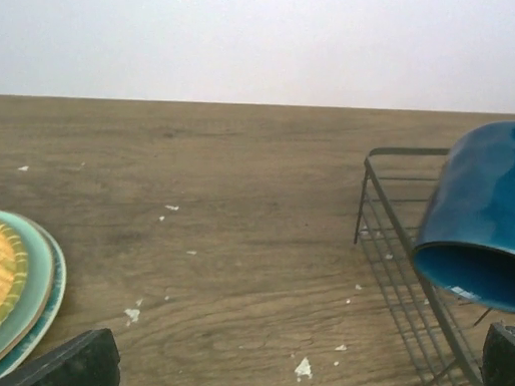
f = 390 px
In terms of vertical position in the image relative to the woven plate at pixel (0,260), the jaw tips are further down.
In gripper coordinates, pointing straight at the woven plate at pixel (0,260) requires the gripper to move down.
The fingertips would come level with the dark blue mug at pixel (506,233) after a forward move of 90 mm.
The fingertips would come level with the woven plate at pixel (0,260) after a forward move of 209 mm.
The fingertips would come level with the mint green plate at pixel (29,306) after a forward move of 175 mm.
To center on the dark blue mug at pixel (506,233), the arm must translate right.
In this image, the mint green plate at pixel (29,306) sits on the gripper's left.
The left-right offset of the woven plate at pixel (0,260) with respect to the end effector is 253 mm to the left.
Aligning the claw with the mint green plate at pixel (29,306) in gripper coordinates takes 214 mm to the left and 128 mm down.
